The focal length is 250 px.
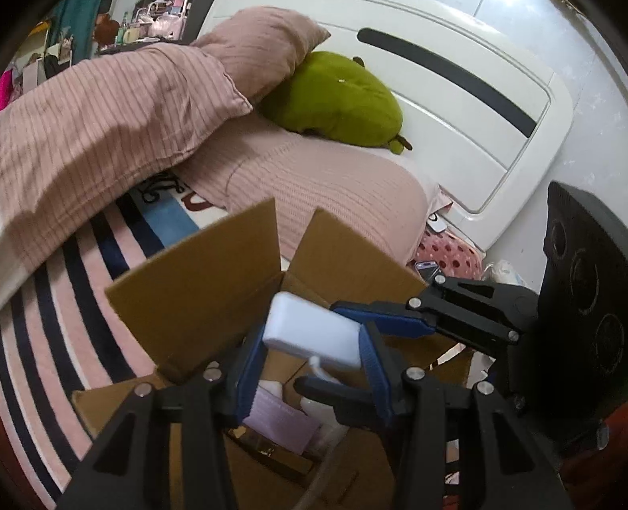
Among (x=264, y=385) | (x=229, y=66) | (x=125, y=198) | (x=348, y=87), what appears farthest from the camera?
(x=348, y=87)

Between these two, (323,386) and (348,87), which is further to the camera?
(348,87)

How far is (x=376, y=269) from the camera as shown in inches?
6.81

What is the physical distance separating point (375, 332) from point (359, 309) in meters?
0.03

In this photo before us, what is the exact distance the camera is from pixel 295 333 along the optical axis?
104 millimetres

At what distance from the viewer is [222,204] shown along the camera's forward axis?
0.39 m

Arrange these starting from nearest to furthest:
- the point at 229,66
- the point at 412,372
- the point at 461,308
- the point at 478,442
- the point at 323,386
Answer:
1. the point at 478,442
2. the point at 412,372
3. the point at 323,386
4. the point at 461,308
5. the point at 229,66

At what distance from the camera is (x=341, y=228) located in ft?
0.57

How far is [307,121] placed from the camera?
48.5cm

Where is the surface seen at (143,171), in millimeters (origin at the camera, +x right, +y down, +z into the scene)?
(-262, -132, 294)

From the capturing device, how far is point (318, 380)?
9.6 centimetres

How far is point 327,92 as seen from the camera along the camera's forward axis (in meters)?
0.43

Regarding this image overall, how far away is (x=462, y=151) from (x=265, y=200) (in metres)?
0.56

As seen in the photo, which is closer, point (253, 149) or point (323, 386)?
point (323, 386)

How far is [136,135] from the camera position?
253 mm

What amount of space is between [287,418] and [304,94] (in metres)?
0.55

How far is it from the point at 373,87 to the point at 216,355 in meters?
0.57

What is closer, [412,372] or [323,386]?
[412,372]

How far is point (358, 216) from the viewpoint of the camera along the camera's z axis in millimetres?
346

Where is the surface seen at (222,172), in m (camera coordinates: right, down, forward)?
(-0.156, -0.143, 0.385)

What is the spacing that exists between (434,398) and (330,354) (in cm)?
5.5

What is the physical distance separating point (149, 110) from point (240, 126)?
22.7 centimetres

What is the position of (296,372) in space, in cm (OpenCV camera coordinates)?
(-2.0, 13.5, 26.0)
